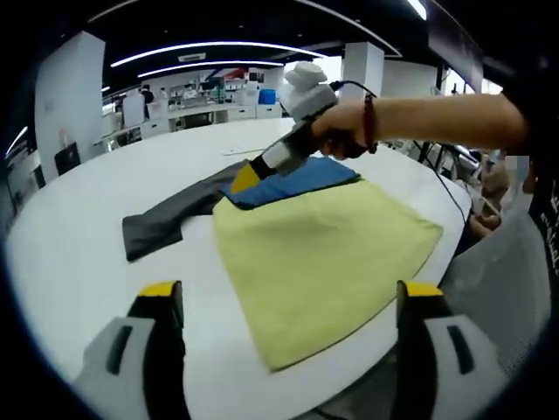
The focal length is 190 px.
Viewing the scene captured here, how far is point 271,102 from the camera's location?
8.125 feet

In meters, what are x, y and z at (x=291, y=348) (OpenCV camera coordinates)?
(0.003, 0.132, 0.133)

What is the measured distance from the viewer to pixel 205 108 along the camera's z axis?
2162mm

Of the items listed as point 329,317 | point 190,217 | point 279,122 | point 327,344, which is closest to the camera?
point 327,344

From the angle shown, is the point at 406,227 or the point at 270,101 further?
the point at 270,101

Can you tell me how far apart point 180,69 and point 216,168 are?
7047 millimetres

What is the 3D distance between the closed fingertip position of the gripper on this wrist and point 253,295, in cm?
8.1

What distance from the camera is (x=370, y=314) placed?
161mm

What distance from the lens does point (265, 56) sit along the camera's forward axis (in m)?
5.295

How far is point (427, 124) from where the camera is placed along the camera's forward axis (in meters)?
0.154

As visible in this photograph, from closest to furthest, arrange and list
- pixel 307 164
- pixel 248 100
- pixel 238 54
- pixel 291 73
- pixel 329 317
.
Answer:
pixel 329 317, pixel 291 73, pixel 307 164, pixel 248 100, pixel 238 54

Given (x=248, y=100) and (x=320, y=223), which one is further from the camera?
(x=248, y=100)

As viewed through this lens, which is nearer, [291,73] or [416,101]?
[416,101]

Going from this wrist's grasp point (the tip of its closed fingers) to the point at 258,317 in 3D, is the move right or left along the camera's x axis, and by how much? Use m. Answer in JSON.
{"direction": "left", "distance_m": 0.026}

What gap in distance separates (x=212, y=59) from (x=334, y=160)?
702.4cm

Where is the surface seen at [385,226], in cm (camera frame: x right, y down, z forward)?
(17.2, 3.5, 28.9)

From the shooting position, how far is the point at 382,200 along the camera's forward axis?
0.358 m

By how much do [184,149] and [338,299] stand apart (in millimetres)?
677

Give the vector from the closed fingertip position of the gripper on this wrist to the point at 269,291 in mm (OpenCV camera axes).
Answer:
(-17, 44, 63)

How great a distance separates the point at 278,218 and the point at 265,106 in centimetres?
248.2

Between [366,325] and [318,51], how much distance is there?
22.155 feet

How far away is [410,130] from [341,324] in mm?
230

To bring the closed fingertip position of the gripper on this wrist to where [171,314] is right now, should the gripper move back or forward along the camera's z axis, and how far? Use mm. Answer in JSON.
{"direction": "back", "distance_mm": 61}

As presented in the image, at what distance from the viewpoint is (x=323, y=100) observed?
19.6 cm

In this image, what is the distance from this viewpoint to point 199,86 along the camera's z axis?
15.665ft

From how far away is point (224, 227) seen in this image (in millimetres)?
267

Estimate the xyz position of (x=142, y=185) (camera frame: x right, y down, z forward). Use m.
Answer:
(-0.369, -0.051, 0.361)
